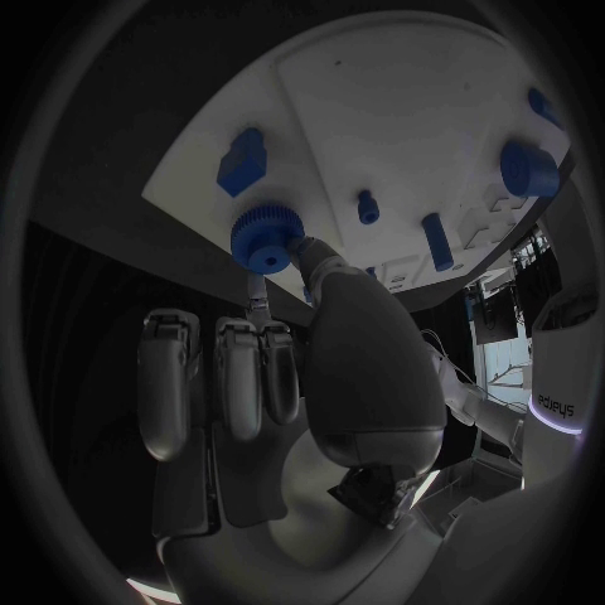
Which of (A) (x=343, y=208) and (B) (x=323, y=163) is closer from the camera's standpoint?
(B) (x=323, y=163)

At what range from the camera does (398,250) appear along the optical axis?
0.615ft

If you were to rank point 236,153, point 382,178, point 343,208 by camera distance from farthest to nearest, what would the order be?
point 343,208 → point 382,178 → point 236,153

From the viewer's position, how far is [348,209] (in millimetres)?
109

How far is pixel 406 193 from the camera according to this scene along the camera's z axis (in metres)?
0.093

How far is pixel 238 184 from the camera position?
2.71 inches

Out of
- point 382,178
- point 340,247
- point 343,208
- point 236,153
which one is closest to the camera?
point 236,153

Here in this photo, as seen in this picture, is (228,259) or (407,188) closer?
(407,188)

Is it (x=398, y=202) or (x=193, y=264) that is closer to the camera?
(x=398, y=202)

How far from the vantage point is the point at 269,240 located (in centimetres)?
11.8

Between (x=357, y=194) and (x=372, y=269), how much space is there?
14.8 cm

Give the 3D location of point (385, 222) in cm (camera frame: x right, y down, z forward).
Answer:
(7.0, -5.2, 12.2)

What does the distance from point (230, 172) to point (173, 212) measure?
0.265 feet

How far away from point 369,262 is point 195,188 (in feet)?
0.684

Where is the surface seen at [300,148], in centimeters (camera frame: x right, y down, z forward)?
(0.1, -7.0, 8.0)

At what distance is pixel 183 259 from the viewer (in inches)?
6.78

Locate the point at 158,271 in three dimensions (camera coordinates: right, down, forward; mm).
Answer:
(-194, -34, 184)

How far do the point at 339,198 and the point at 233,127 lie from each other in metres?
0.071

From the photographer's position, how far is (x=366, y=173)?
82 millimetres

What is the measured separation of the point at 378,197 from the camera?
0.322 feet

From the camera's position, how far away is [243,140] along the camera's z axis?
64 millimetres

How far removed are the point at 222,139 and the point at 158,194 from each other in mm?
63

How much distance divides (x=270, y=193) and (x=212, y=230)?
62 mm
